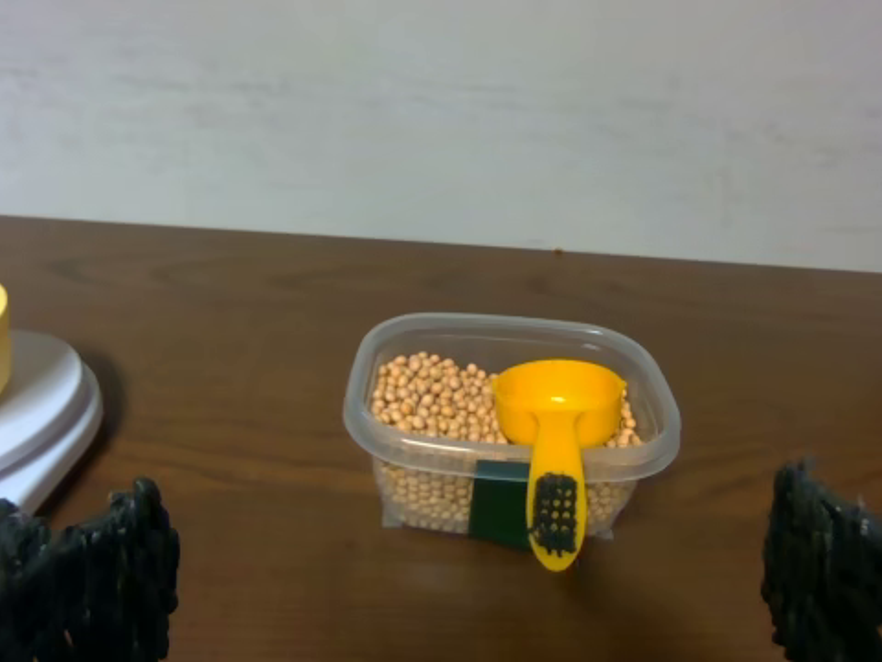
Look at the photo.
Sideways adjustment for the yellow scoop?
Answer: 5.1 cm to the right
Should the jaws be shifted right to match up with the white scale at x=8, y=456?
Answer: No
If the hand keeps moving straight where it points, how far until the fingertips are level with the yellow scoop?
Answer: 20.3 cm
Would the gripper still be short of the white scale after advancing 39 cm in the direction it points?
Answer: No
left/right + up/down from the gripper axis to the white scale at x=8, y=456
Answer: 21.9 cm to the left, 10.4 cm down
